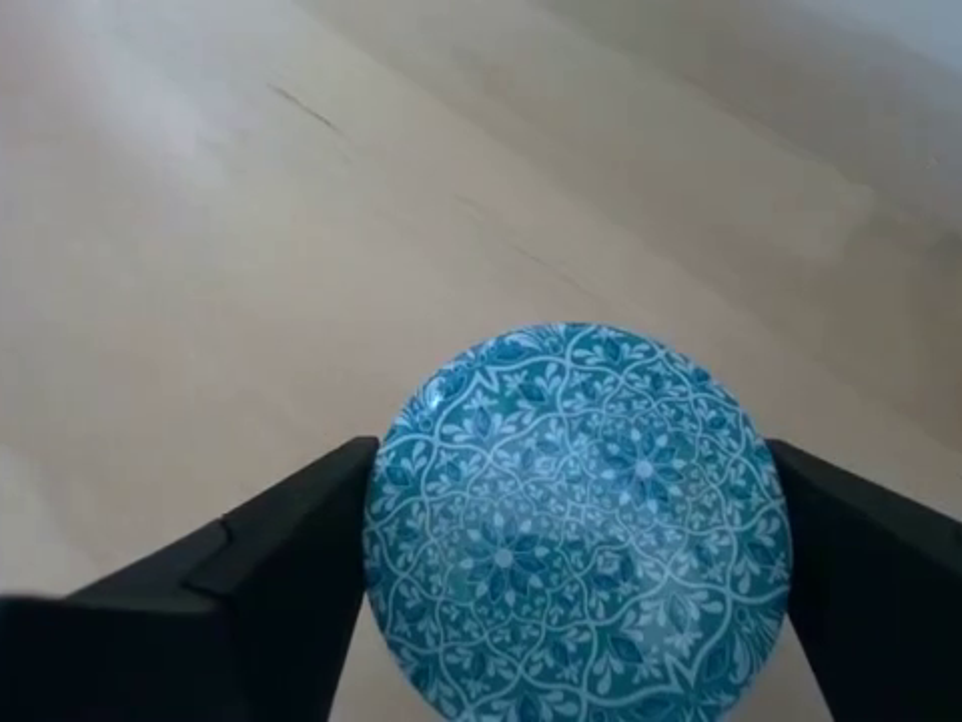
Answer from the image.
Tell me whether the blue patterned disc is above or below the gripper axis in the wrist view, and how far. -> 3 mm down.
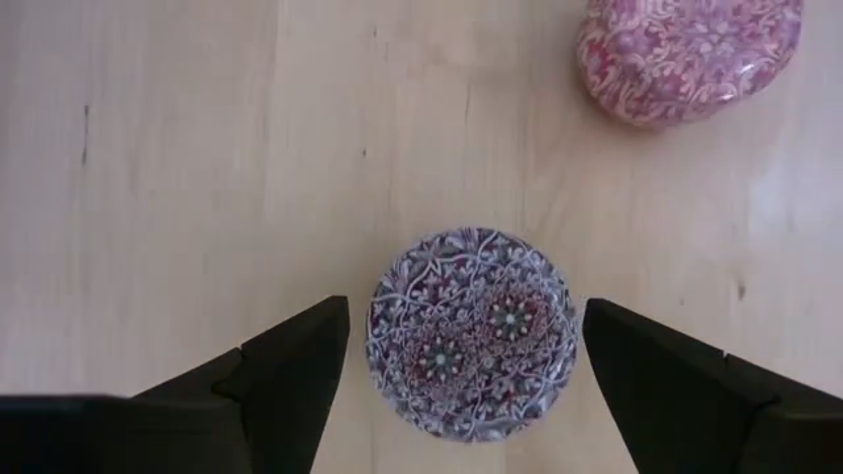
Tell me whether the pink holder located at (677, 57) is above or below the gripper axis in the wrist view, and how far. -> 64 mm up.
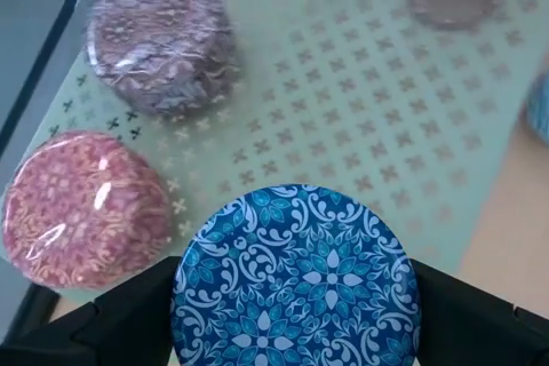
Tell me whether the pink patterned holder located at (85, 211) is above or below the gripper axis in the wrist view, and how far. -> 9 mm up.
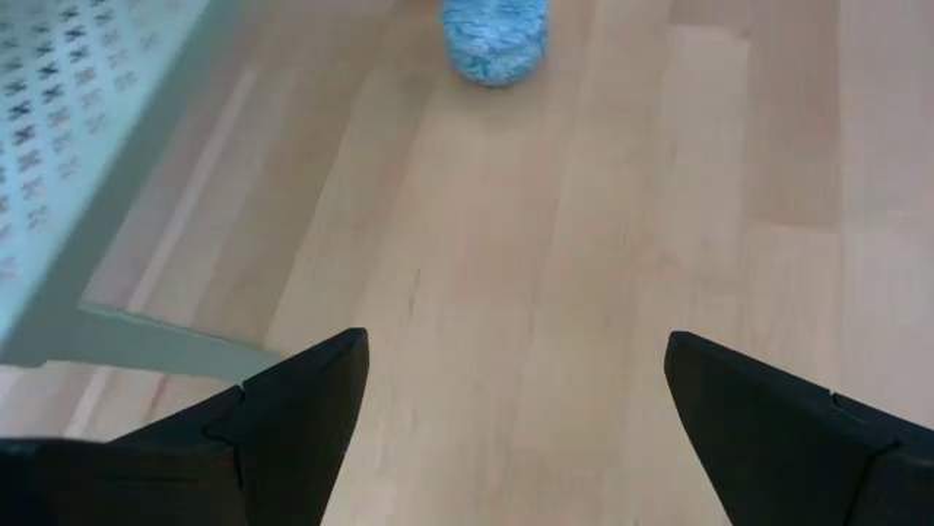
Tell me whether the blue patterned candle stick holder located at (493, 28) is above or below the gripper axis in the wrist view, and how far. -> 91 mm up.
